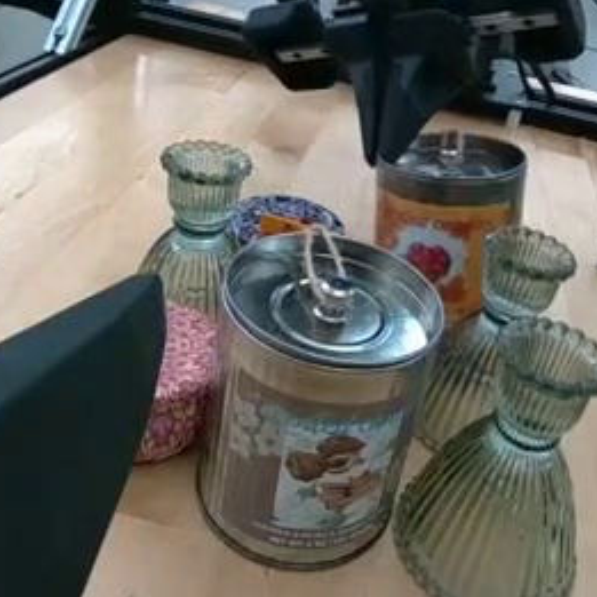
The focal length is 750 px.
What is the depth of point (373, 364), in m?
0.22
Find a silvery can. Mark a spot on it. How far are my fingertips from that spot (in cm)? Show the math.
Where the fingertips would meet: at (438, 316), depth ≈ 10.9 cm
Silvery can: at (332, 307), depth ≈ 23.1 cm
Forward = object depth - fingertip depth = 23.1 - 10.9 = 12.2 cm
Right of the fingertips ≈ -2.1 cm
Down from the fingertips ≈ 1.8 cm
Straight-line distance = √(forward² + right² + down²) = √(12.2² + (-2.1)² + 1.8²) = 12.5 cm
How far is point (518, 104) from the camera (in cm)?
73.2
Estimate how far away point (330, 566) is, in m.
0.25
